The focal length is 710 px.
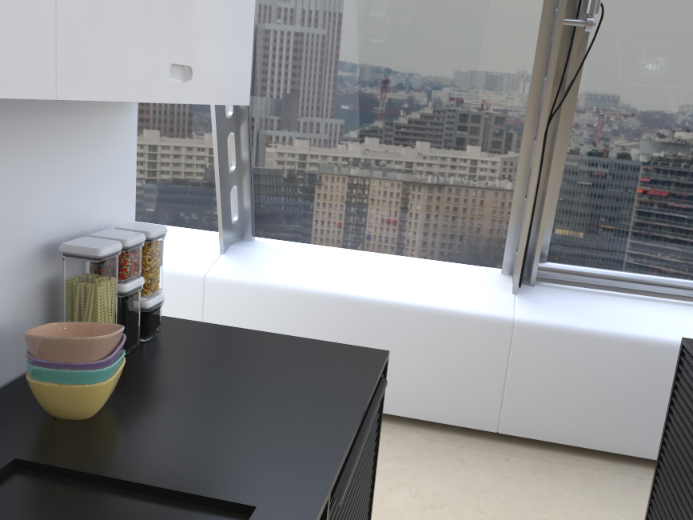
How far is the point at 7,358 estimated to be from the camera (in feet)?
5.37

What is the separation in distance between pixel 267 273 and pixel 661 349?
6.23 feet

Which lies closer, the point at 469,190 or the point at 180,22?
the point at 180,22

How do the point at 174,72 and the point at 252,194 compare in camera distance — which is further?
the point at 252,194

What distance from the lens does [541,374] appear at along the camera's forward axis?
3338 millimetres

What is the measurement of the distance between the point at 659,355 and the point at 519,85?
4.57 ft

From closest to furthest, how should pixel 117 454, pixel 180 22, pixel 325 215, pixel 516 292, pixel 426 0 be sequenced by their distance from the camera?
pixel 117 454
pixel 180 22
pixel 426 0
pixel 516 292
pixel 325 215

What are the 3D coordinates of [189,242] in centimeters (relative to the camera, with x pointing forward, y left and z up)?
(388, 86, 10)

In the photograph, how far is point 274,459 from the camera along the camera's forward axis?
1404mm

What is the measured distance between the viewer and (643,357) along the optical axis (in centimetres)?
323

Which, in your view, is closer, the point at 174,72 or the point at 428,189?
the point at 174,72

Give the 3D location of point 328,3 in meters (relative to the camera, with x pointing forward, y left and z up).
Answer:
(3.35, 0.09, 1.21)

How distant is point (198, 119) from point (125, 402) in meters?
2.45

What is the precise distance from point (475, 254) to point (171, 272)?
159 centimetres

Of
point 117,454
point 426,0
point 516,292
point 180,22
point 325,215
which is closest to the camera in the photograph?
point 117,454

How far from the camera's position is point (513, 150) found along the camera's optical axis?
11.4ft

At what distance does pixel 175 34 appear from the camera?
1.51 m

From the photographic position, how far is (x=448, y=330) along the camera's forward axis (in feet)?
11.1

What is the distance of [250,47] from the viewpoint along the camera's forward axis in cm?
197

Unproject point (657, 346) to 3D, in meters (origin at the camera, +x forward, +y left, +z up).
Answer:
(3.20, -1.40, -0.39)

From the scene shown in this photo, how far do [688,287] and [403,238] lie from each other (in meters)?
1.43

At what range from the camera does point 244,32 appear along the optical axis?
1911mm

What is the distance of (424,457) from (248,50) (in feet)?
6.77
